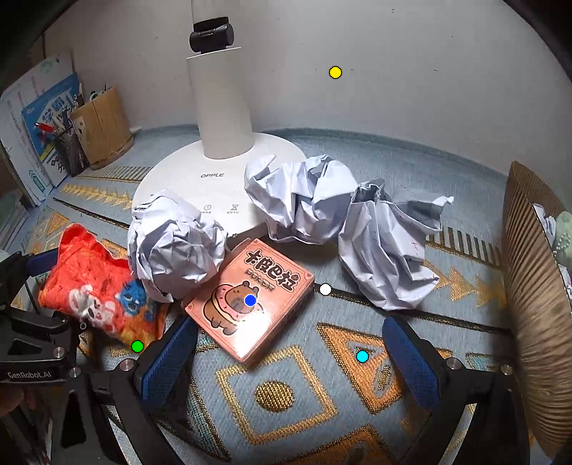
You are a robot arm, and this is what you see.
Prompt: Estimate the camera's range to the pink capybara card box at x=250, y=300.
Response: Maybe 10.0 cm.

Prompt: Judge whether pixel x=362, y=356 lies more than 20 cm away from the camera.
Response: No

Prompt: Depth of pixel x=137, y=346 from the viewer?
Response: 9.1 cm from the camera.

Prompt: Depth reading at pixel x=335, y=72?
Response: About 15.8 cm from the camera.

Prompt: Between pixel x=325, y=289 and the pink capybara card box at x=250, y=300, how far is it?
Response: Straight line: 4.6 cm.

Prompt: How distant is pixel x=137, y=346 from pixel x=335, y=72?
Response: Roughly 26.1 cm in a straight line.

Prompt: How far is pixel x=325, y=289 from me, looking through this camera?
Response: It's 12.4 cm away.

